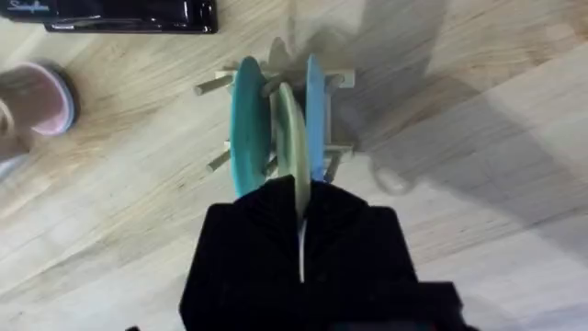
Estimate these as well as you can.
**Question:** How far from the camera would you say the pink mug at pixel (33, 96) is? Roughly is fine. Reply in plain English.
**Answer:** Estimated at 33 cm.

